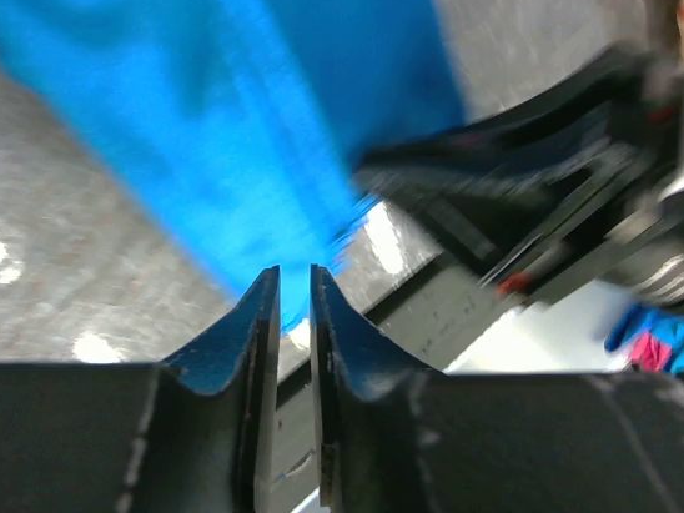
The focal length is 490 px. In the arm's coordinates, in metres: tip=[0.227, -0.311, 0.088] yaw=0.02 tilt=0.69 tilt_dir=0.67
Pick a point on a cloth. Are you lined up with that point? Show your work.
Cloth: at (226, 56)
Going straight down, the gripper lands at: (194, 189)
Error right in the picture ≈ 0.019 m
Error up in the picture ≈ 0.053 m
Picture right, in the arm's axes = (cos(yaw), sin(yaw)) = (cos(0.02), sin(0.02)) = (1.000, 0.020)
Picture up, in the arm's axes = (-sin(yaw), cos(yaw)) = (-0.020, 1.000)
Move = error right × picture right + error up × picture up = 0.019 × (1.000, 0.020) + 0.053 × (-0.020, 1.000) = (0.018, 0.053) m
New position = tip + move = (0.227, -0.311) + (0.018, 0.053) = (0.245, -0.258) m
Distance to move = √(0.018² + 0.053²) = 0.056 m
Lined up (within 0.02 m)? 0.056 ≥ 0.02, so no
